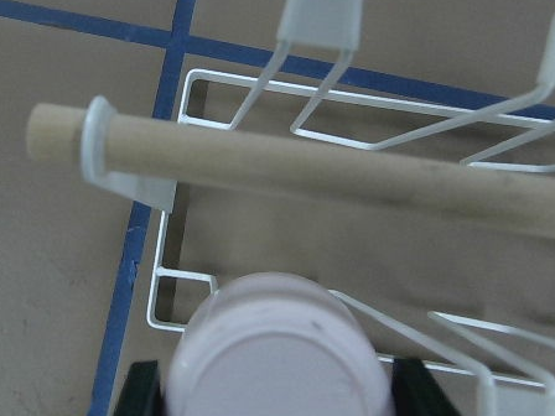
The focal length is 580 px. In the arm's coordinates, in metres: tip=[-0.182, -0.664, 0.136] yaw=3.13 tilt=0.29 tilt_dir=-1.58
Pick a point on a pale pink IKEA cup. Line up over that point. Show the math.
Pale pink IKEA cup: at (279, 385)
Going straight down, the gripper lands at: (274, 388)
Gap right in the image ≈ 0.000 m
Gap up in the image ≈ 0.005 m
Image right, in the arm's axes = (cos(yaw), sin(yaw)) = (cos(3.13), sin(3.13)) = (-1.000, 0.012)
Image up, in the arm's axes = (-sin(yaw), cos(yaw)) = (-0.012, -1.000)
Move = gap right × image right + gap up × image up = 0.000 × (-1.000, 0.012) + 0.005 × (-0.012, -1.000) = (0.000, -0.005) m
New position = tip + move = (-0.182, -0.664) + (0.000, -0.005) = (-0.182, -0.669) m
Distance to move = √(0.000² + (-0.005)²) = 0.005 m
Lined up before moving (within 0.02 m)? 0.005 < 0.02, so yes
